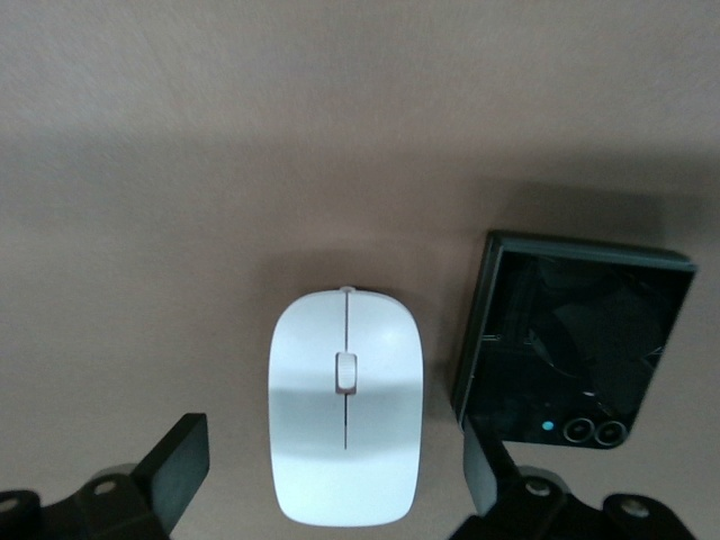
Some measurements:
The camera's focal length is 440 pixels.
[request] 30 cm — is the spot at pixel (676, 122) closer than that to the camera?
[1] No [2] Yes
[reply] 2
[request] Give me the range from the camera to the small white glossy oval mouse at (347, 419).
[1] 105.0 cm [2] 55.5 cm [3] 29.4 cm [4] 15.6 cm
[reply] 4
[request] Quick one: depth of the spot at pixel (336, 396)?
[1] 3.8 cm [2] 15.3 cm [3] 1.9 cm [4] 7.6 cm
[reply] 2
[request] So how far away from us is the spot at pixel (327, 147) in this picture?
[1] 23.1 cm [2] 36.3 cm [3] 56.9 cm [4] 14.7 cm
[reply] 4
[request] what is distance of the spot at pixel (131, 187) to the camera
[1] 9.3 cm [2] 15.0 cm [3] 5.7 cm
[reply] 2
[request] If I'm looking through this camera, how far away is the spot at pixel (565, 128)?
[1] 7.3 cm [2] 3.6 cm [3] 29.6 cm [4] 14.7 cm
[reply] 4
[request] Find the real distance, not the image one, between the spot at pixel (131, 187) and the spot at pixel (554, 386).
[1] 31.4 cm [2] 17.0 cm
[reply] 2
